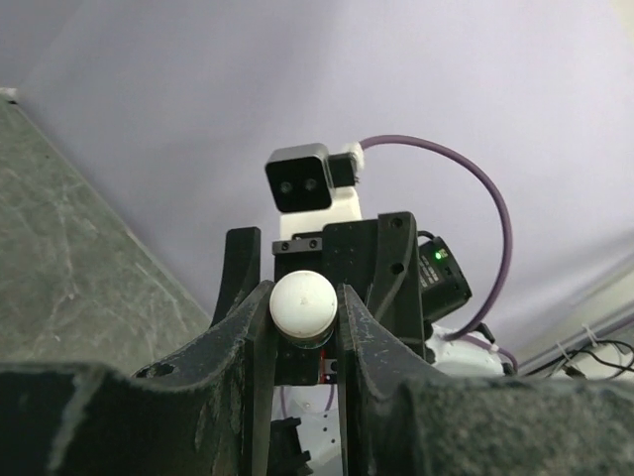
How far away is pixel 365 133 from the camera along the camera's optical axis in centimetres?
75.2

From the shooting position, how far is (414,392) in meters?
0.039

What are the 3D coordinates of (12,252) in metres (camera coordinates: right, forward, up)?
(-0.420, 0.594, -0.020)

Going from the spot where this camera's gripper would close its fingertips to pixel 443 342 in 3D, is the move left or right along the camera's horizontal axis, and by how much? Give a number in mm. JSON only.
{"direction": "right", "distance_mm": 137}

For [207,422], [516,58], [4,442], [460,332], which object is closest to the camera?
[4,442]

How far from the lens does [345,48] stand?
2.338 ft

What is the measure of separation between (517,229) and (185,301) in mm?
638

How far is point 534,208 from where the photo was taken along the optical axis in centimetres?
77.1

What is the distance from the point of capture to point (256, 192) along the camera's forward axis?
2.653 ft

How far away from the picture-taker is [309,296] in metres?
0.116

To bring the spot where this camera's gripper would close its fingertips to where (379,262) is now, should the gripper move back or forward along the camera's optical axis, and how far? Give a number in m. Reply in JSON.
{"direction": "forward", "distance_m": 0.089}

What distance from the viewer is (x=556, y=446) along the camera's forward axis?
0.098ft

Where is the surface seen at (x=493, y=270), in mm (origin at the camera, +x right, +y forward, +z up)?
(338, 808, -62)

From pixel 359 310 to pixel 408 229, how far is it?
0.147 metres

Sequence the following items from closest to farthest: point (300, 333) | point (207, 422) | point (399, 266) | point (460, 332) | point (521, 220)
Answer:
point (207, 422) → point (300, 333) → point (399, 266) → point (460, 332) → point (521, 220)

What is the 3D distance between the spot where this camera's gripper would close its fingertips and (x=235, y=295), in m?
0.108

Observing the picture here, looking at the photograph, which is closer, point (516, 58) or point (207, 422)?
point (207, 422)

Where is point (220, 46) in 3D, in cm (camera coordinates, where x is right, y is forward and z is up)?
(-16.6, 74.0, 33.1)

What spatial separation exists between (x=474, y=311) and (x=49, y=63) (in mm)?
932

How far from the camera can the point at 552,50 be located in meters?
0.688

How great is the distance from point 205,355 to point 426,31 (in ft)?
2.418

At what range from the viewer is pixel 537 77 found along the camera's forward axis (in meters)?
0.703

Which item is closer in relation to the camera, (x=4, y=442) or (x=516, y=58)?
(x=4, y=442)

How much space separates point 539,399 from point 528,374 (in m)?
0.866

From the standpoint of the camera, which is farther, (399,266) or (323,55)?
(323,55)

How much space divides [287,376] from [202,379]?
0.195m

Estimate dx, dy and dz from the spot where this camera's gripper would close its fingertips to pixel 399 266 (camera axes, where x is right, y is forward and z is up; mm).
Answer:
(49, 88, 3)
